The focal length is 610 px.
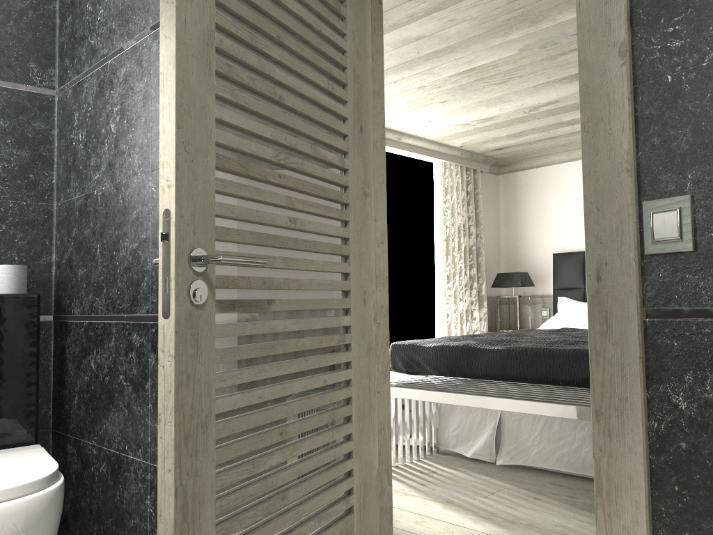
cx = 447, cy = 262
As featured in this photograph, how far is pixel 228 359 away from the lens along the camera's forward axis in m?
1.64

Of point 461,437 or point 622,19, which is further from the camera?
point 461,437

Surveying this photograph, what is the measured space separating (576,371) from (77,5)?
3.31 meters

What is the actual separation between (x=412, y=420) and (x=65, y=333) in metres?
2.24

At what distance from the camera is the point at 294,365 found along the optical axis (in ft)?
6.32

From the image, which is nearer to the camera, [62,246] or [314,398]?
[314,398]

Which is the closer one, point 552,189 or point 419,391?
point 419,391

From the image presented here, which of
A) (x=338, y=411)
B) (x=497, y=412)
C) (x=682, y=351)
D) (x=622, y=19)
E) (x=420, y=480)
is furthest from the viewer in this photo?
(x=497, y=412)

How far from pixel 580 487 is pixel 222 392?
100 inches

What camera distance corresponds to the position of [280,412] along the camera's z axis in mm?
1850

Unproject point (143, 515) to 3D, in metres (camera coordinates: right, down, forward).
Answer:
(-1.15, 0.95, 2.29)

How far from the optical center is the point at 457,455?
433 centimetres

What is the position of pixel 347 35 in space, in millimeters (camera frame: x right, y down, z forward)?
(-385, -877, 2349)

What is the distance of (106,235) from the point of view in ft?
8.52

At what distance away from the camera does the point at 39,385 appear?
9.62ft

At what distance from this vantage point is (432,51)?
4.12 m

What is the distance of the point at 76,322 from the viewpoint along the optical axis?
2.78m

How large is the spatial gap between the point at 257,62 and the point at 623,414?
4.69 ft

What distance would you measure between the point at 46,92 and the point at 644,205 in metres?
3.00

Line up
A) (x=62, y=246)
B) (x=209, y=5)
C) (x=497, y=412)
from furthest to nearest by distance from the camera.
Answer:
(x=497, y=412) → (x=62, y=246) → (x=209, y=5)

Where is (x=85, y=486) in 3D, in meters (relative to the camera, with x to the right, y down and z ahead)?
(-1.59, 0.98, 2.66)

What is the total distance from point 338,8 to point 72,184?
1.59 meters

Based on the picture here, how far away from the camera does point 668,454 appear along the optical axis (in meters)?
1.42
